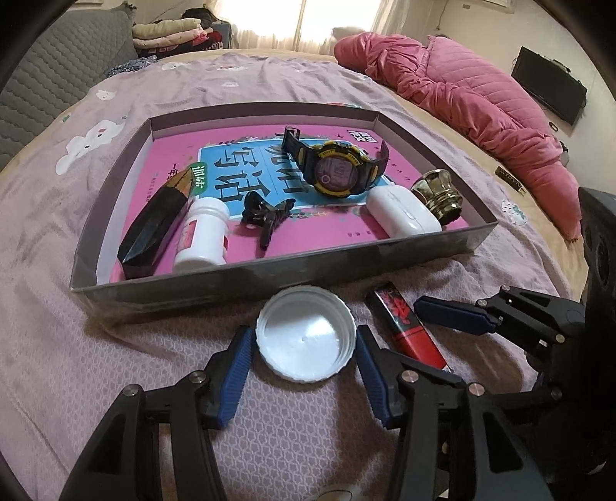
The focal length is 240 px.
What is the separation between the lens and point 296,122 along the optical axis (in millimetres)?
251

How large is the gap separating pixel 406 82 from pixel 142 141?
32.22 inches

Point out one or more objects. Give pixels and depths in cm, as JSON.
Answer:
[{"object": "grey tray", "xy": [269, 279], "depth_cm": 10.9}, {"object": "white pill bottle", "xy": [202, 236], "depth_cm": 10.2}, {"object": "brass knob", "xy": [439, 195], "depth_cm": 15.3}, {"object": "white earbud case", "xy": [402, 210], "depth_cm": 14.5}, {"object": "white bottle cap", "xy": [305, 334], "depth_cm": 11.7}, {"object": "black hair clip", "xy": [266, 217], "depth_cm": 13.1}]

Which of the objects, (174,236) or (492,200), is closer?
(174,236)

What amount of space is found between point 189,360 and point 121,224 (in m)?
0.109

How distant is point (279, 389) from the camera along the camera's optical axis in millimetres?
101

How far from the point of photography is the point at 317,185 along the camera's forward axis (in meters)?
0.162

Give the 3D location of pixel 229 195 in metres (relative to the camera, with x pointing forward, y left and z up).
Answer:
(0.159, 0.055, 0.053)

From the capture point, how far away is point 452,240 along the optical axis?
0.467 feet

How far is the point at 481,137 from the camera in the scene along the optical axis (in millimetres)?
477

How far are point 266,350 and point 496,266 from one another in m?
0.214

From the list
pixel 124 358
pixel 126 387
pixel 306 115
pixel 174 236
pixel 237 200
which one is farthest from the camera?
pixel 306 115

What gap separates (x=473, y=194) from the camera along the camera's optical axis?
0.177 m

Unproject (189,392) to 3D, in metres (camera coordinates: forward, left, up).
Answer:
(0.066, 0.039, -0.042)

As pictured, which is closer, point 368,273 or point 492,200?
point 368,273

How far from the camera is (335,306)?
0.123 m

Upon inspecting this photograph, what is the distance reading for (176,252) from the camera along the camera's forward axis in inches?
3.85

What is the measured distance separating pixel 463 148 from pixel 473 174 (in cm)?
21.6
